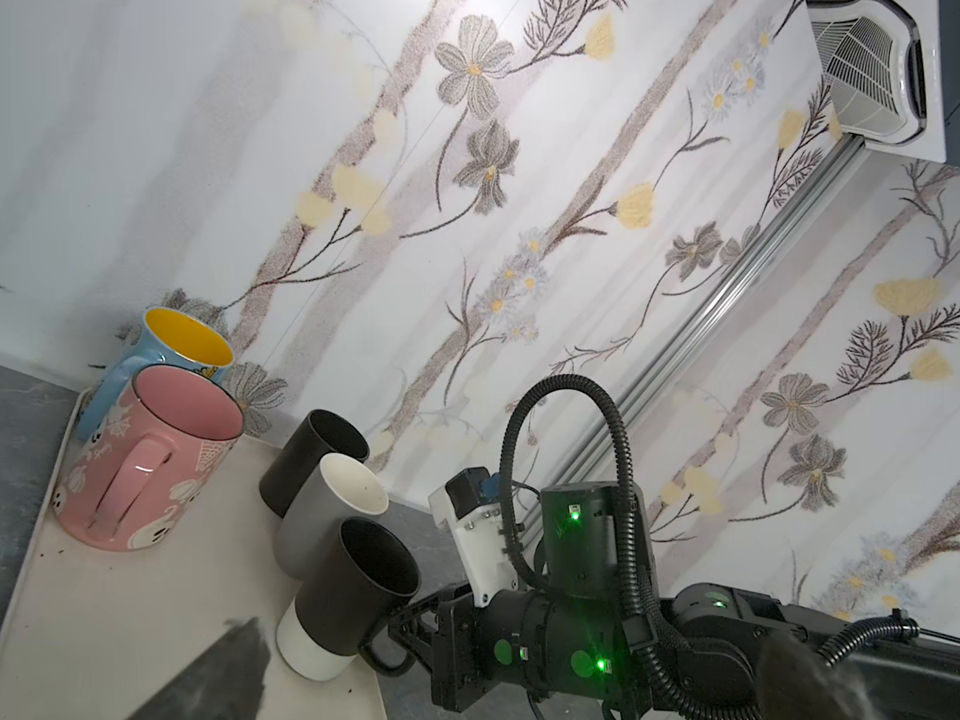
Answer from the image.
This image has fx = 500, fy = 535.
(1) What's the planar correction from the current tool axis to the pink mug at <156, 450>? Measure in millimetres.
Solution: 244 mm left, 114 mm down
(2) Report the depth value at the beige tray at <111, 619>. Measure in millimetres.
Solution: About 346 mm
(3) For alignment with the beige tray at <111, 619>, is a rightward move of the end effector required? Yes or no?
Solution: No
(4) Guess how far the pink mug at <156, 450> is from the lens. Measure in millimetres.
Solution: About 345 mm
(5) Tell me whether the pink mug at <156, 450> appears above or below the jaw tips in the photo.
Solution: Above
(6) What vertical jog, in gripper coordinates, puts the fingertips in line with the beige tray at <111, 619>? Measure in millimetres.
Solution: 214 mm down
